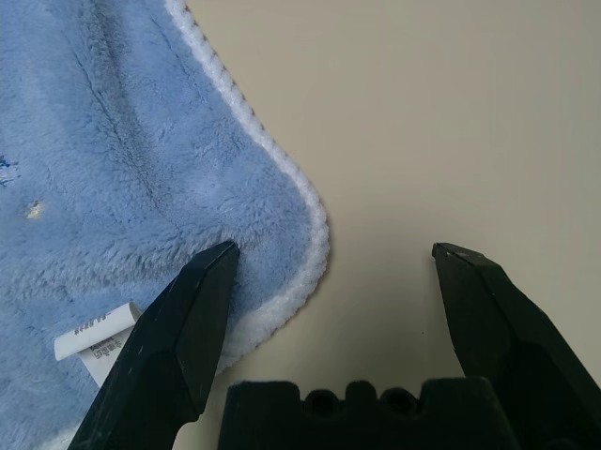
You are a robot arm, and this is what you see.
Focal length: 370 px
Operator: How far into the scene is the white tag at x=93, y=338, counting from the camera, in centimetres?
Robot: approx. 10.0 cm
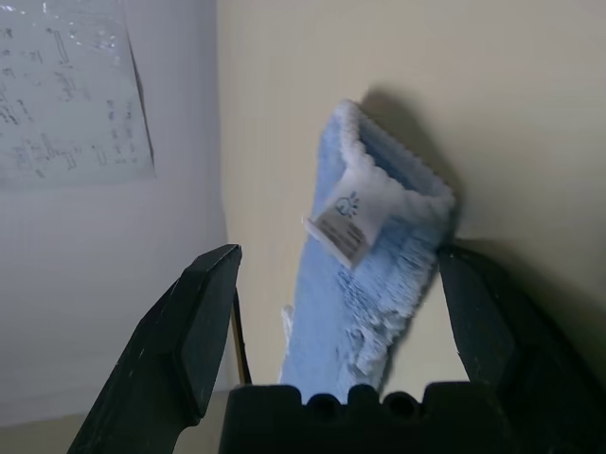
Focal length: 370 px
Operator: How far into the scene is the spot at pixel x=83, y=54, counting from the camera, in centimetres?
Robot: approx. 103.8 cm
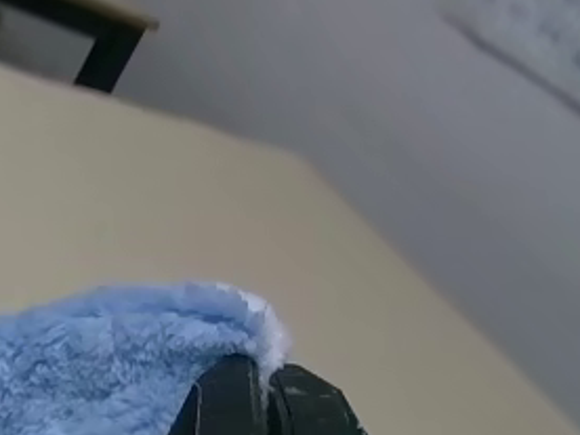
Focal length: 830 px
Operator: How far into the scene is the spot at pixel x=549, y=255, counting from the camera, in centimetres?
Robot: approx. 115.5 cm
